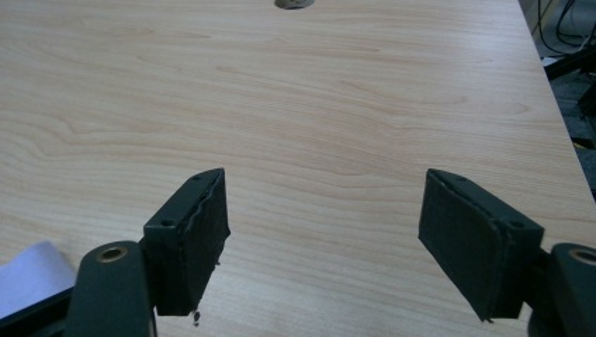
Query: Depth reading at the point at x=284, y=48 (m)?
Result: 0.298 m
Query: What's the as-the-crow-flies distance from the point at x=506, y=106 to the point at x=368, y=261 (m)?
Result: 0.166 m
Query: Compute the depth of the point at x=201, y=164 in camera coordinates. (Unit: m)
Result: 0.205 m
